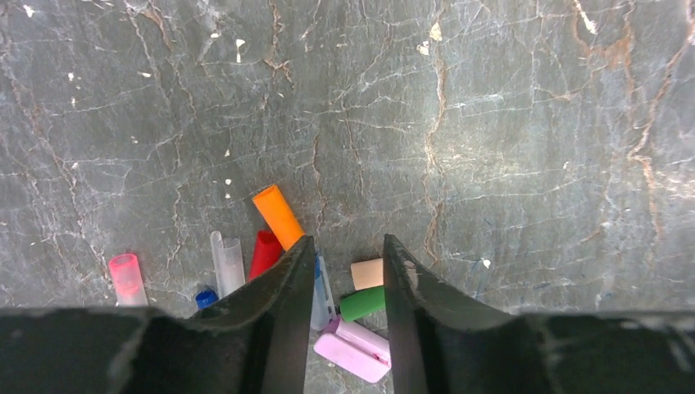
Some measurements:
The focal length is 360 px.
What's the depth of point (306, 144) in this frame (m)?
0.157m
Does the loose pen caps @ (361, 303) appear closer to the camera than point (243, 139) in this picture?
No
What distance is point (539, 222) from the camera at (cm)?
16.8cm
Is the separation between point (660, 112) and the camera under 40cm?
Yes
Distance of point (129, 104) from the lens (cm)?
15.3cm
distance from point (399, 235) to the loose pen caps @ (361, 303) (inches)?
1.6in
